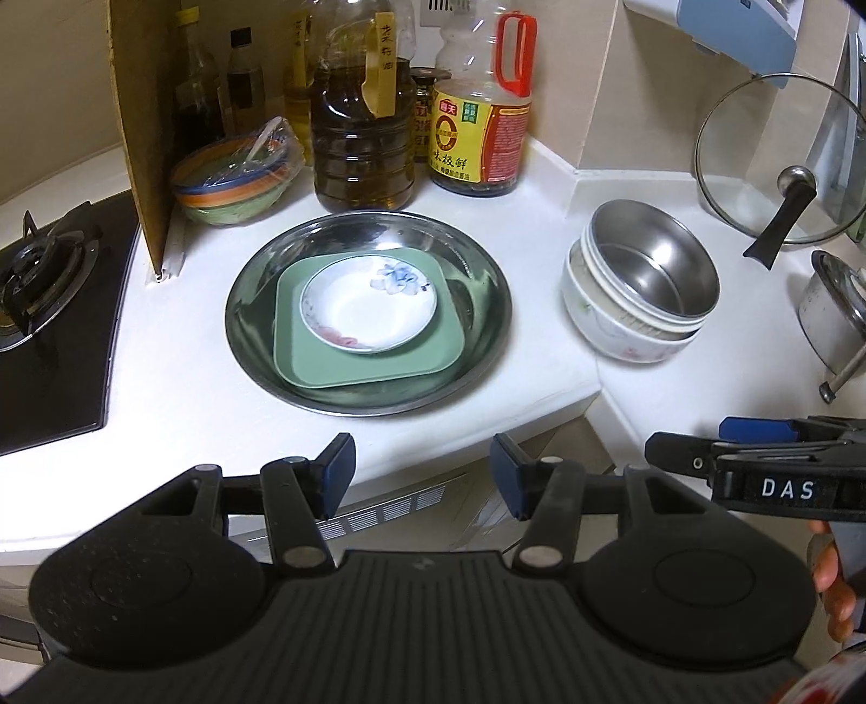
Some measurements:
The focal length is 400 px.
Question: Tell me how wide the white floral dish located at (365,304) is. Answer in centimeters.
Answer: 10.3 cm

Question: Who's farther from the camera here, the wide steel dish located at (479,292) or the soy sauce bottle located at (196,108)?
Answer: The soy sauce bottle

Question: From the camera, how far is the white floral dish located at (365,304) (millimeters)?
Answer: 321 mm

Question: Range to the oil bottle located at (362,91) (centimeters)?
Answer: 31.5 cm

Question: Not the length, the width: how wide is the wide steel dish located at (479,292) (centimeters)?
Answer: 20.7 cm

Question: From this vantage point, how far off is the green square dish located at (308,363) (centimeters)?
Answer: 28.3 cm

